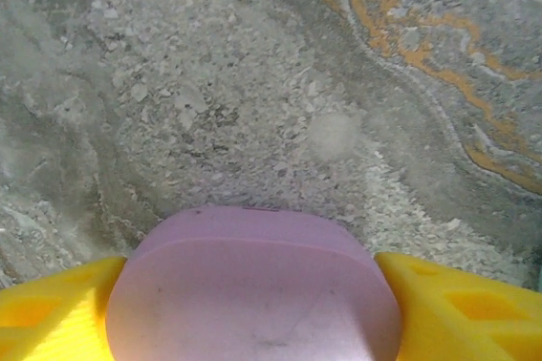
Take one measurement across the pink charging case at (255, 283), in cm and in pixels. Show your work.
Real size ~ 5.3 cm
Edges: (117, 283), (386, 283)
Apparent size = 386 - 117 = 269 px
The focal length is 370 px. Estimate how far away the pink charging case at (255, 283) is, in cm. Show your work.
Distance from the camera = focal length * real size / apparent size = 370 * 5.3 / 269 = 7.3 cm
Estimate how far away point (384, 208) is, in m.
0.09
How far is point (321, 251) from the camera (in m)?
0.07
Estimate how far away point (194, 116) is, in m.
0.09
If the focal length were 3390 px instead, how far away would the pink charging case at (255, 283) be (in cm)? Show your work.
Distance from the camera = focal length * real size / apparent size = 3390 * 5.3 / 269 = 66.8 cm
